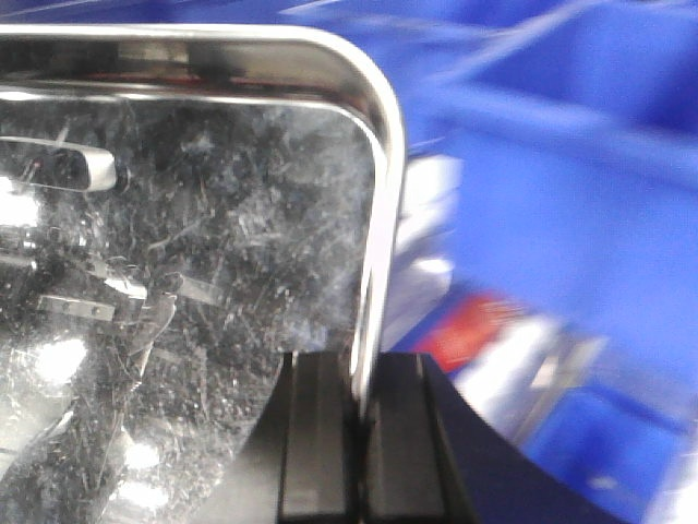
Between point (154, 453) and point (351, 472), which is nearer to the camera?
point (351, 472)

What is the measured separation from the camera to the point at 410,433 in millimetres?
88

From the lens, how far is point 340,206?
0.151 m

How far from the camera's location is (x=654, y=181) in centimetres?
30.3

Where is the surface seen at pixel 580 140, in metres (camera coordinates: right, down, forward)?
(0.132, -0.058, 0.309)

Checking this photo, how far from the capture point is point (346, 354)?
119 millimetres

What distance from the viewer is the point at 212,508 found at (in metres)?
0.072

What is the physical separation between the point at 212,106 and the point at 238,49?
20 millimetres

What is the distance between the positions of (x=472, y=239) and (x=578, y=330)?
10.5 centimetres

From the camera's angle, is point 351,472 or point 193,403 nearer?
point 351,472

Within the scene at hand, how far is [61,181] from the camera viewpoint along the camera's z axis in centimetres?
16.6

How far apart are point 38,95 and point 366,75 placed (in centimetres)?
11.4

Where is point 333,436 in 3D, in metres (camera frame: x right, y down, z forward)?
(-0.003, 0.031, 0.088)

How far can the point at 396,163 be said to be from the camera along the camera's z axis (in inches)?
5.40

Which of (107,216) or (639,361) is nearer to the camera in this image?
(107,216)

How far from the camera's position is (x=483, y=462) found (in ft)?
0.253

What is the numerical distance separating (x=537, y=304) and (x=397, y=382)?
348mm

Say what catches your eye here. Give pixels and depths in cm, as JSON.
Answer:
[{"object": "silver tray", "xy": [196, 251], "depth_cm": 15.6}]
